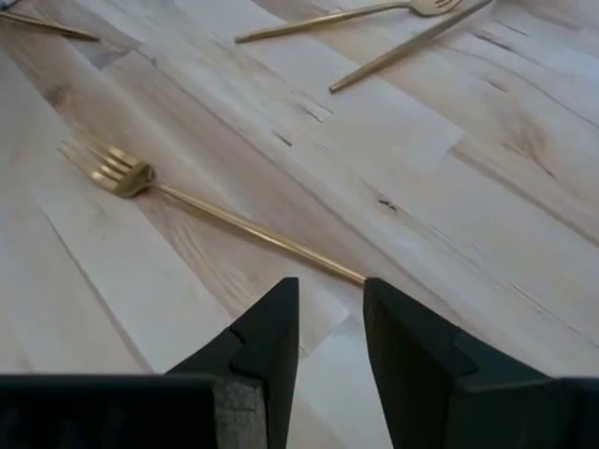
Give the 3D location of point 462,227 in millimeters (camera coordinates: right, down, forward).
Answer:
(86, 2, 215)

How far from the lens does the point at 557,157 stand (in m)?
0.232

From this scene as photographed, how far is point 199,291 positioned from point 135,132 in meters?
0.127

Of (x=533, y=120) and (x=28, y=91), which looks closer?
(x=533, y=120)

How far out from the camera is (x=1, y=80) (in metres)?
0.309

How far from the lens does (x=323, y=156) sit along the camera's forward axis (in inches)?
9.70

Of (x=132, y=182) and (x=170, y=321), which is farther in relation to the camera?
(x=132, y=182)

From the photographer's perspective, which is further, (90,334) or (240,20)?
(240,20)

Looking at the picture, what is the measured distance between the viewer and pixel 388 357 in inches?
3.37

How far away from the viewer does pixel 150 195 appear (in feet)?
0.797

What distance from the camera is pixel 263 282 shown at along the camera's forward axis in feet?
0.686

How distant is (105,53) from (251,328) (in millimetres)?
320

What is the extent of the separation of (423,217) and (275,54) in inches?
6.57

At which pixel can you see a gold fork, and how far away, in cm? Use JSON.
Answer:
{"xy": [215, 212], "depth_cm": 22.9}

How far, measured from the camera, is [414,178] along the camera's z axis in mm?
233

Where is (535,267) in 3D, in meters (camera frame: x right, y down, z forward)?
(0.117, 0.021, 0.200)

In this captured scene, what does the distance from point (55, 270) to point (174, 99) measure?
5.38 inches

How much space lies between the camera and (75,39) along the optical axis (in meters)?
0.328
